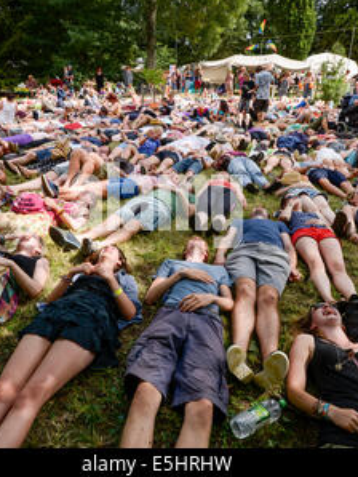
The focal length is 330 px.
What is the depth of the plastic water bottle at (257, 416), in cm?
218.2
